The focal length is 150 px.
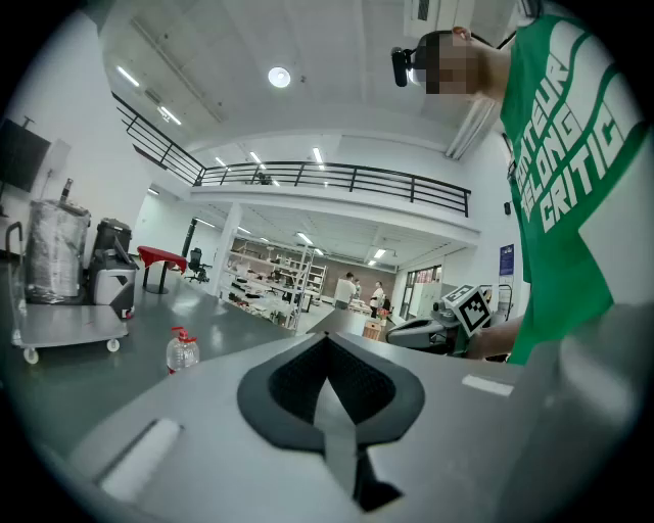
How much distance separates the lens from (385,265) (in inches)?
276.14

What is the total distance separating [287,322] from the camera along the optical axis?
2.806m

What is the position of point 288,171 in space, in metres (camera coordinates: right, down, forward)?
(-1.015, -2.232, 3.656)

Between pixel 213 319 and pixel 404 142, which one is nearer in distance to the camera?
pixel 213 319

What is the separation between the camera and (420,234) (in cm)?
277.0

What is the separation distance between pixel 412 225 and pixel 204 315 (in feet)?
13.119

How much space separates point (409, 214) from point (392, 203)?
0.368 metres

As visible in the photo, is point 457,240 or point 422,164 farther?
point 422,164

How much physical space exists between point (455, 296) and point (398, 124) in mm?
4786

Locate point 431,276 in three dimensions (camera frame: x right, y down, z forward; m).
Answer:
(3.460, 0.659, 4.545)

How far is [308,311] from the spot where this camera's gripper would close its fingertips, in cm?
590.3

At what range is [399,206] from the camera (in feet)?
8.651

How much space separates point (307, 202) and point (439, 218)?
260.8 cm

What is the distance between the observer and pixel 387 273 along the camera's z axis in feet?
23.126

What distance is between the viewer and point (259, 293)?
10.752 feet

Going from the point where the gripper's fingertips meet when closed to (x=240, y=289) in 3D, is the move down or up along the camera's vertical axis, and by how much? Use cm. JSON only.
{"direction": "down", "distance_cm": 74.9}

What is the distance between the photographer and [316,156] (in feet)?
17.839

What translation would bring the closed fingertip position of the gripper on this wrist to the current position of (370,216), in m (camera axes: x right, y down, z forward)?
(0.791, -0.813, 2.664)

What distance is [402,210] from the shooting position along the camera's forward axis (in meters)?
2.640

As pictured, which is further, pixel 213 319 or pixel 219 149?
pixel 219 149

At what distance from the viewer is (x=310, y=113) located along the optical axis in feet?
11.501

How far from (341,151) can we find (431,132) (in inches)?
98.37

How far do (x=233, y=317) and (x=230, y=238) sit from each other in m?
1.876

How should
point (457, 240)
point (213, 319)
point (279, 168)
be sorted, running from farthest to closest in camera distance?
point (279, 168) > point (457, 240) > point (213, 319)

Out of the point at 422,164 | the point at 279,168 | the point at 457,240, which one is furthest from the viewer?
the point at 279,168

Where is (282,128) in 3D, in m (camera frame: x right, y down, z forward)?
(-1.337, -3.818, 3.696)

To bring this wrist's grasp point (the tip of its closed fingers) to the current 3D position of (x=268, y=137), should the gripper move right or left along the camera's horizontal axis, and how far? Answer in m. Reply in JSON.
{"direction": "left", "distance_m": 1.914}
